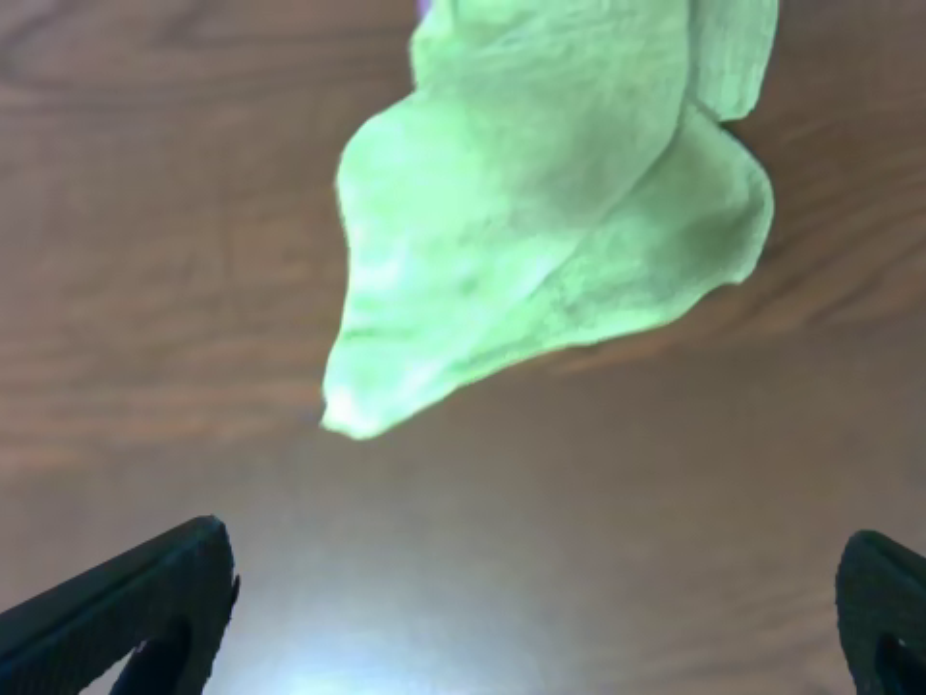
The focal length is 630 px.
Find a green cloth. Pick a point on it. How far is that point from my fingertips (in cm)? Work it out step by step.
Where the fingertips would meet: pixel (529, 575), depth ≈ 9.5 cm
Green cloth: pixel (556, 195), depth ≈ 32.9 cm
Forward = object depth − fingertip depth = 32.9 − 9.5 = 23.4 cm
Right of the fingertips ≈ 1.4 cm
Down from the fingertips ≈ -11.3 cm
Straight-line distance = √(forward² + right² + down²) = √(23.4² + 1.4² + (-11.3)²) = 26.0 cm
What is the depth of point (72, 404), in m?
0.339
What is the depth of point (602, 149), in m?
0.331
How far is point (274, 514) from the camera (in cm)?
32.8
